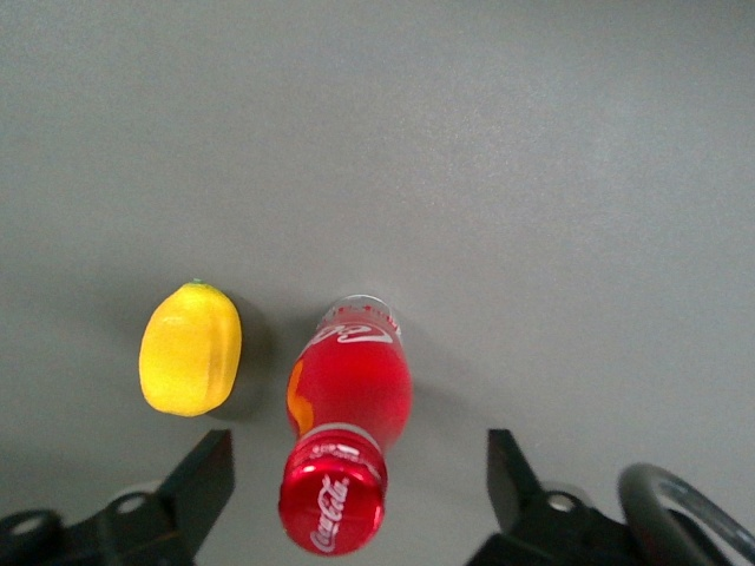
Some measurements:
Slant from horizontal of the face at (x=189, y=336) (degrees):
15
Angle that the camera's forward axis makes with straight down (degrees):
7
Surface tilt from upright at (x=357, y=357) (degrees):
15
